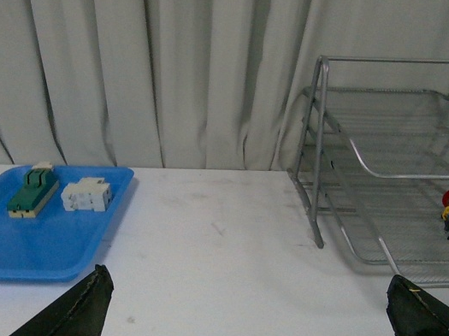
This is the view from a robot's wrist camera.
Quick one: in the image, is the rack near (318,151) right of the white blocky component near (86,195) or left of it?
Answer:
Right.
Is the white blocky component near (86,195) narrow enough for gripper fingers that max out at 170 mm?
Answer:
Yes.
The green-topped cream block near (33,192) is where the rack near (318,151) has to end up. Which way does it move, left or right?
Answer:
Left.
